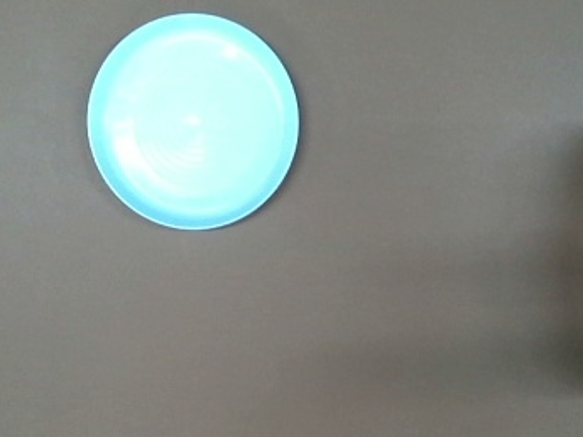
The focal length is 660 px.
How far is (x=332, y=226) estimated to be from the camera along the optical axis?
23.85 inches

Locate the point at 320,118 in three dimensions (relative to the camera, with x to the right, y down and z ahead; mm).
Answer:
(25, -88, 603)

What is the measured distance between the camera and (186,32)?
23.05 inches

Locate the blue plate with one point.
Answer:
[191,122]

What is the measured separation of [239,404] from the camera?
609 millimetres

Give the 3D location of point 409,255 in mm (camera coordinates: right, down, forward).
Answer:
(109, 35, 608)

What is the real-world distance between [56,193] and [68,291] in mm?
91

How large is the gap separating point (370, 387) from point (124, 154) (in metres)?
0.313

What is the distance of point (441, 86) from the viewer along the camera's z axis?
1.983 feet

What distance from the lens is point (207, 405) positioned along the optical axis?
608 millimetres

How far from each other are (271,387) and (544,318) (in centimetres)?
26.6

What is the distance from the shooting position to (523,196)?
609mm

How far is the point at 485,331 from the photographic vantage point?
0.612 meters

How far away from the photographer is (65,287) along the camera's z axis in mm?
602

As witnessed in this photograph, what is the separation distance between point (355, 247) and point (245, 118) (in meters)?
0.152
